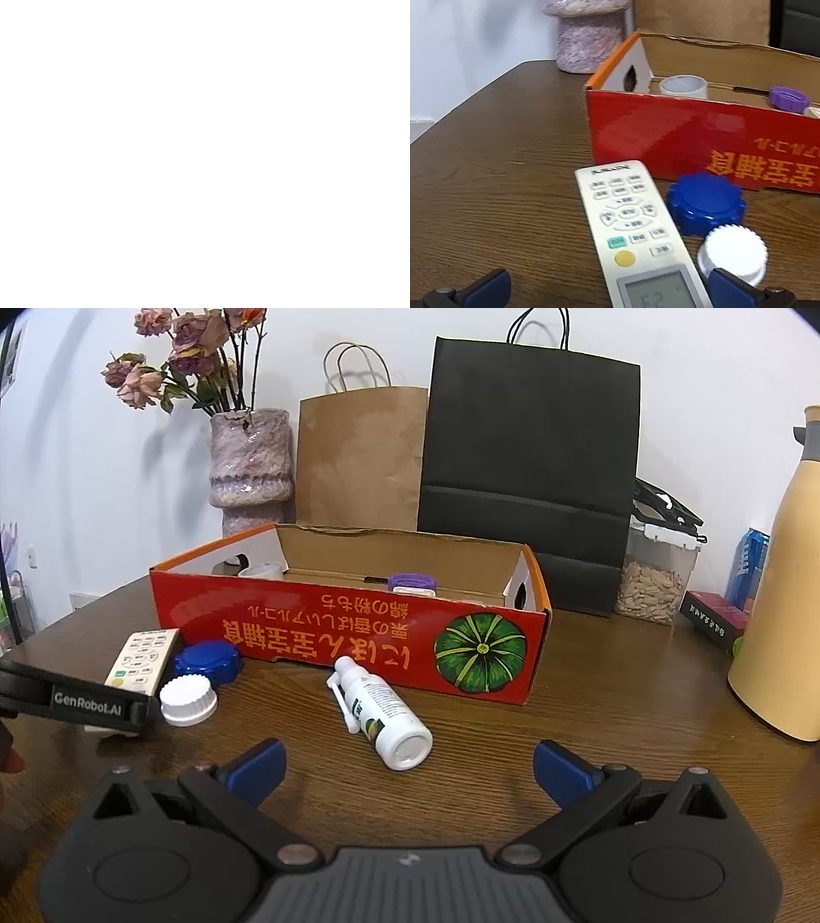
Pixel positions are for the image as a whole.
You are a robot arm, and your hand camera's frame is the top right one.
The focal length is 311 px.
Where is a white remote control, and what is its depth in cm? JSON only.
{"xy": [641, 245], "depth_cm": 16.8}
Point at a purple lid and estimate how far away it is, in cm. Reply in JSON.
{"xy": [789, 97], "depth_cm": 31.7}
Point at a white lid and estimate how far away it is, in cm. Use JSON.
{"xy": [732, 256], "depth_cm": 16.0}
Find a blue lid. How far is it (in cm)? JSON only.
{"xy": [705, 202], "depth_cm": 19.2}
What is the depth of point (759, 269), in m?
0.15
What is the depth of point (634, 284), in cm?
15.1
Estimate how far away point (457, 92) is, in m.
0.67
